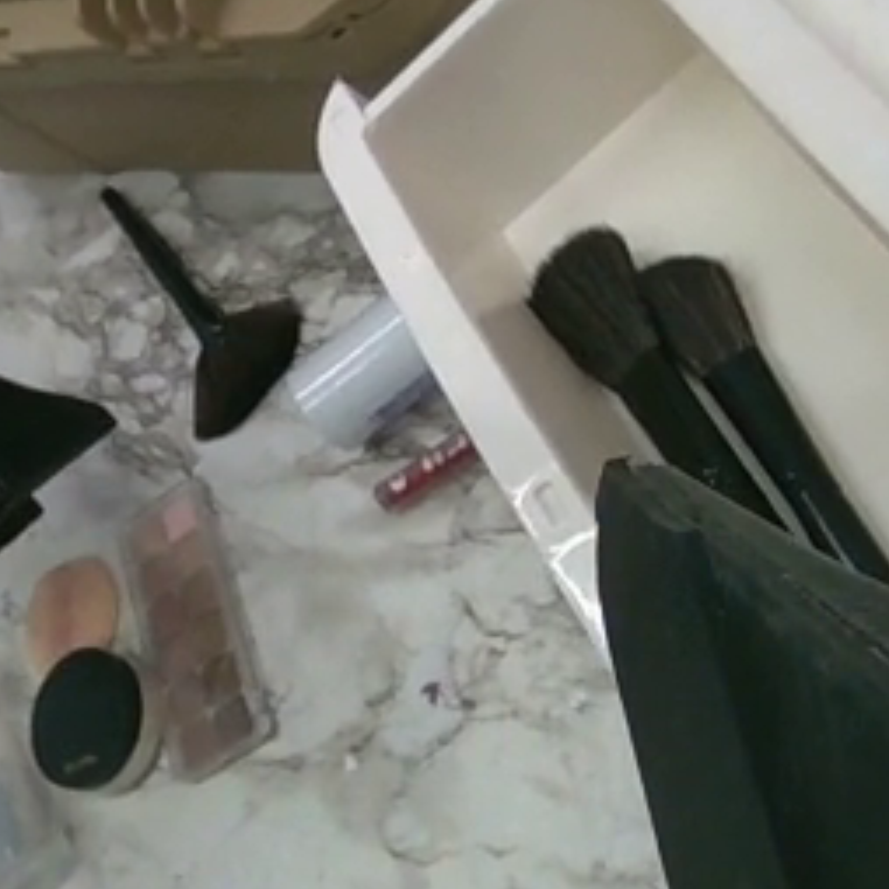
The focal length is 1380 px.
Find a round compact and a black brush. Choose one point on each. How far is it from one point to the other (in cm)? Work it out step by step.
Round compact: at (92, 708), depth ~ 60.9 cm
Black brush: at (589, 306), depth ~ 34.1 cm
Gap in the image plane ~ 23.6 cm
Depth gap = 60.9 - 34.1 = 26.8 cm
Straight-line distance = sqrt(gap in the image plane**2 + depth gap**2) = sqrt(23.6**2 + 26.8**2) = 35.7 cm
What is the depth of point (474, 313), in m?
0.313
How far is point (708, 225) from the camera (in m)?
0.346
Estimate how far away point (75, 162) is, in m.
0.784
